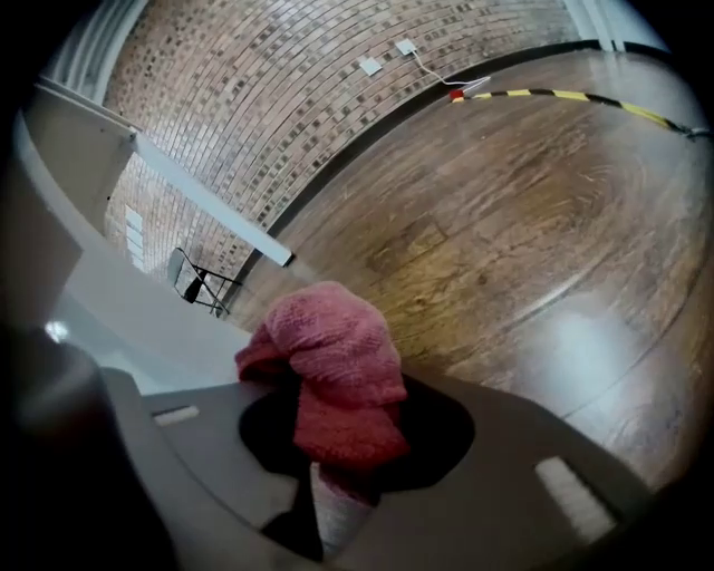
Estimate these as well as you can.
I need to know if the spot at pixel (366, 196) is closer than 200 millimeters to the camera. Answer in JSON.
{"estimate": false}
The spot at pixel (489, 254) and the spot at pixel (469, 239): which is further from the camera? Answer in JSON.
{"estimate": "spot at pixel (469, 239)"}
Camera distance of the spot at pixel (380, 283) in mm? Answer in JSON.
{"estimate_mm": 197}
Need to know the nearer one: the spot at pixel (354, 144) or the spot at pixel (447, 238). Answer in JSON.
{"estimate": "spot at pixel (447, 238)"}
